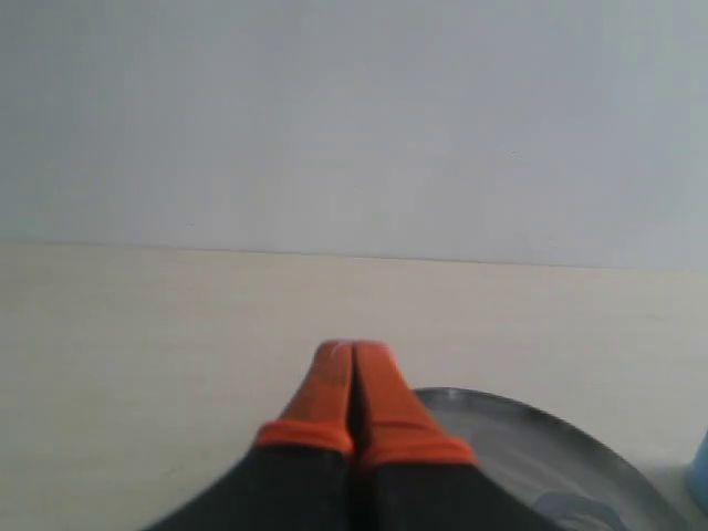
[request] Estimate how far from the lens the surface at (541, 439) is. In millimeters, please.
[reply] about 451 mm
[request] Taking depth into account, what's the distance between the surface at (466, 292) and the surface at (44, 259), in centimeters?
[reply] about 49.6 cm
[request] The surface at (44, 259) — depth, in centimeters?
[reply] about 61.6 cm
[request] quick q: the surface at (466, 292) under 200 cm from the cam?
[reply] yes
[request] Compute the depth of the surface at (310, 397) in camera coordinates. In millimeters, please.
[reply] about 91 mm
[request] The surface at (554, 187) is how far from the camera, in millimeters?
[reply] about 755 mm
